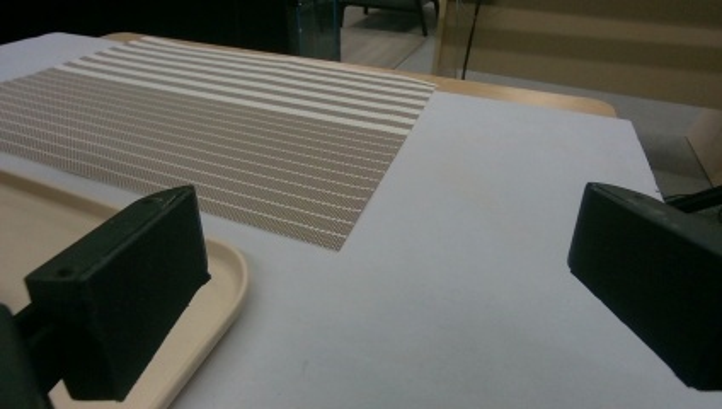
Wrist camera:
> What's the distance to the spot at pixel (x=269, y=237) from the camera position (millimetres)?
Estimated at 229 millimetres.
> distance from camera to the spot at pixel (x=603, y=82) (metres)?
Roughly 1.311 metres from the viewpoint.
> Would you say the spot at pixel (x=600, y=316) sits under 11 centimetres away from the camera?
Nope.
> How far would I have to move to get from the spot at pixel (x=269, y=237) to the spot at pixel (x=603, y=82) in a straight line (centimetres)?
I get 149.4 centimetres.
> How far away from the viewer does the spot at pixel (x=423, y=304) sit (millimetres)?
191 millimetres, roughly.
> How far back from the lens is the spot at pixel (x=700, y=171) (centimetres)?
Looks like 154.8 centimetres.
